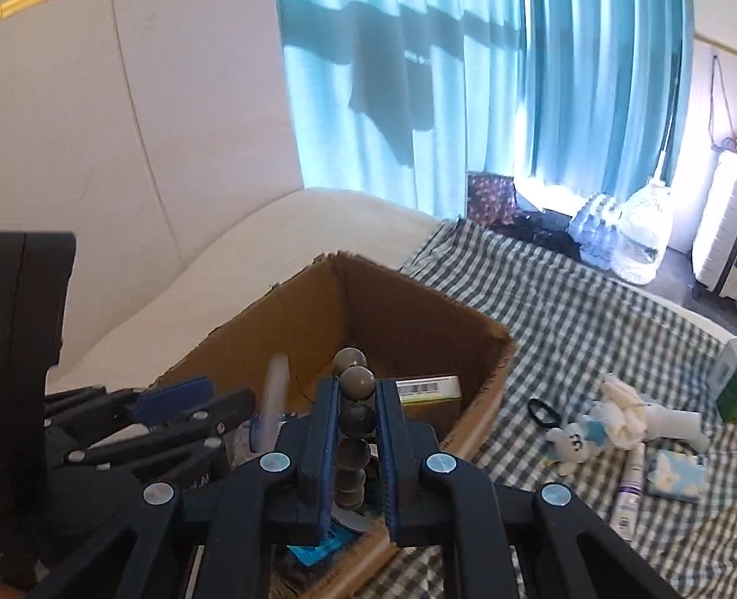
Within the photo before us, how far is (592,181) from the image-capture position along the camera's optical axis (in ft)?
6.02

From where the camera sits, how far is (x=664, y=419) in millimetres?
314

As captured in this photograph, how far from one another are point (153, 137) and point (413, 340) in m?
0.53

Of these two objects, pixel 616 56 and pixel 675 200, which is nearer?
pixel 616 56

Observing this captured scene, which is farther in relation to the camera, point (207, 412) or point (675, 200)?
point (675, 200)

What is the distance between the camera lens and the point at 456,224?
641 mm

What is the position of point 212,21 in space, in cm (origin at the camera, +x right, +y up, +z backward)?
(-27.3, 49.2, -49.5)

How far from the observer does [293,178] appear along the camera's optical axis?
2.645 feet

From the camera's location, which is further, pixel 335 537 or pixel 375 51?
pixel 375 51

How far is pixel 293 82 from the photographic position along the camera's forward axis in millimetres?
808

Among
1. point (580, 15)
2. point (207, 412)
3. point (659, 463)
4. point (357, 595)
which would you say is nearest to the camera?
point (207, 412)

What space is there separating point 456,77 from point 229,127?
933 millimetres

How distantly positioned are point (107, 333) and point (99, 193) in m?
0.26

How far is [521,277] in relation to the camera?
52.4 centimetres

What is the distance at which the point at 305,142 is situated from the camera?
35.89 inches

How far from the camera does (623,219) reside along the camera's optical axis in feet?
4.45

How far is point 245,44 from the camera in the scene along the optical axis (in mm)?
567

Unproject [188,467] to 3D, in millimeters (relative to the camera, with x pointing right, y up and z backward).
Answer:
(-61, -58, -110)

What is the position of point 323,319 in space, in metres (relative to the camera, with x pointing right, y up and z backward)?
(-0.053, -0.023, -0.443)

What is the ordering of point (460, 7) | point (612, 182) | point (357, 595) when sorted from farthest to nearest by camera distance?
1. point (612, 182)
2. point (460, 7)
3. point (357, 595)

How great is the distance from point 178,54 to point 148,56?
0.06m

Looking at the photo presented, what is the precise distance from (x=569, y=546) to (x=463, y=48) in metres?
1.47

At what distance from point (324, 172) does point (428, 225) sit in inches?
17.48
